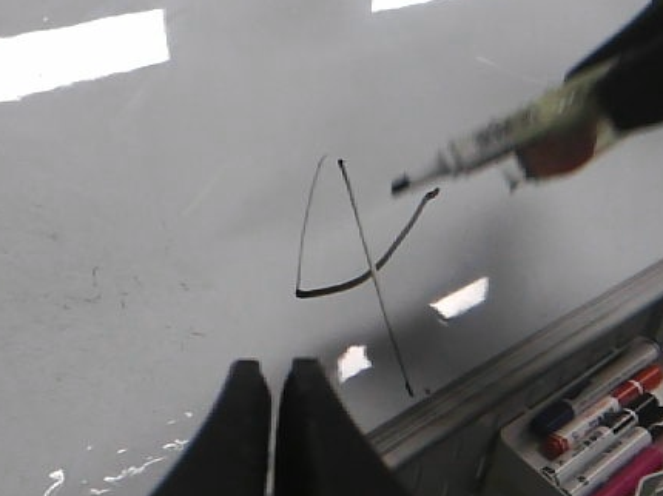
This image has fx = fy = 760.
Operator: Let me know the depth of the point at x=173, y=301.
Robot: About 30.5 centimeters.
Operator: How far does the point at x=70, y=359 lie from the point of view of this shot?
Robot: It's 27.9 centimeters away.
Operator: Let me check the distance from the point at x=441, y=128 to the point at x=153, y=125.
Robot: Around 16.2 centimeters, point to point.
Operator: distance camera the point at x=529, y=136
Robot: That's 25.3 centimeters.
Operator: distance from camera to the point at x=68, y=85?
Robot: Roughly 30.4 centimeters from the viewpoint.
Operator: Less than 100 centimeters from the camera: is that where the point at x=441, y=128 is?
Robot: Yes
